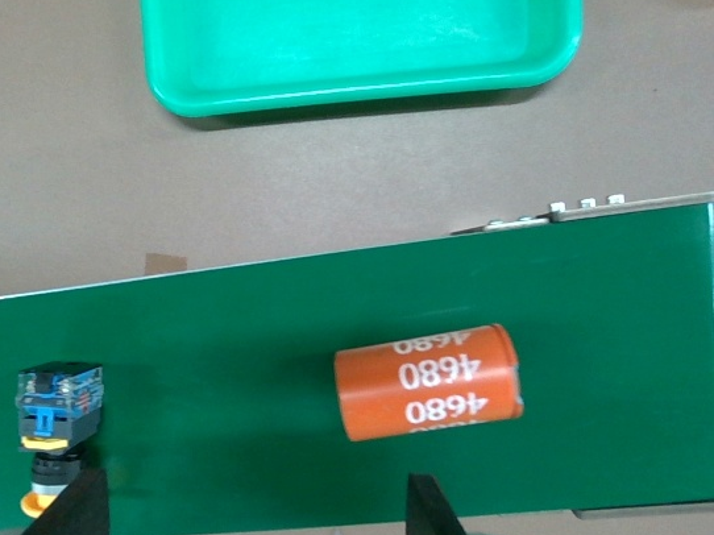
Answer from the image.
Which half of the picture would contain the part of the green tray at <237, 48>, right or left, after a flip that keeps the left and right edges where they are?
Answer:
left
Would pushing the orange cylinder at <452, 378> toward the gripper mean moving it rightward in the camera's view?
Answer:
no
